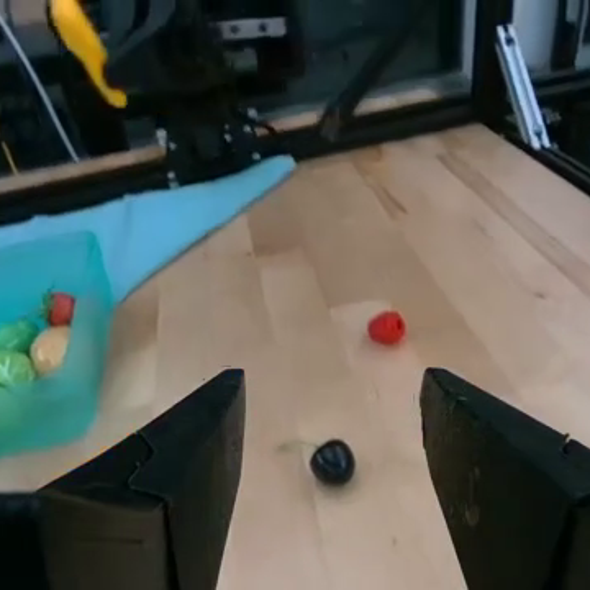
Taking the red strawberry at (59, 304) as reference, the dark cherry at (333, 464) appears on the right side in the photo.
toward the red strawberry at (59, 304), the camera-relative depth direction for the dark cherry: farther
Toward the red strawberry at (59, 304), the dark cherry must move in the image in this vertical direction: up.
